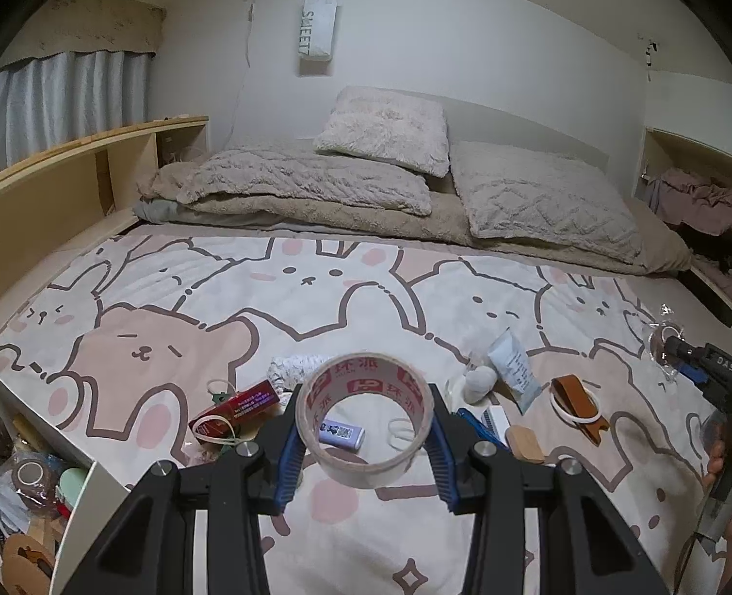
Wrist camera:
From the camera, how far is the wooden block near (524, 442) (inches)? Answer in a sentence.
Measured from the camera, the wooden block near (524, 442) is 9.6 inches away.

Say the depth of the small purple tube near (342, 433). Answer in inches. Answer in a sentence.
The small purple tube near (342, 433) sits 10.3 inches from the camera.

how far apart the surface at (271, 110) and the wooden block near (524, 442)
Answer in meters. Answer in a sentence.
The vector from the surface at (271, 110) to the wooden block near (524, 442) has a length of 1.219 meters.

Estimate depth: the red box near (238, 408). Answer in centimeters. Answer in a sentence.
The camera sees the red box near (238, 408) at a depth of 23.0 centimeters.

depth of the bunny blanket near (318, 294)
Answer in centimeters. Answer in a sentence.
The depth of the bunny blanket near (318, 294) is 47.4 centimeters.

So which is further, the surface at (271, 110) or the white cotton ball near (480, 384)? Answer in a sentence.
Checking the surface at (271, 110) against the white cotton ball near (480, 384), the farther from the camera turns out to be the surface at (271, 110).

